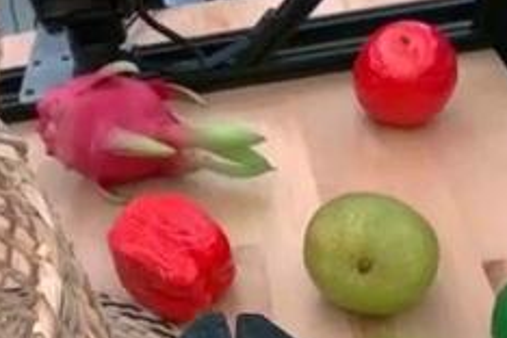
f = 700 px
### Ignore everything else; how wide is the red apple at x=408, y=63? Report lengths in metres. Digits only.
0.077

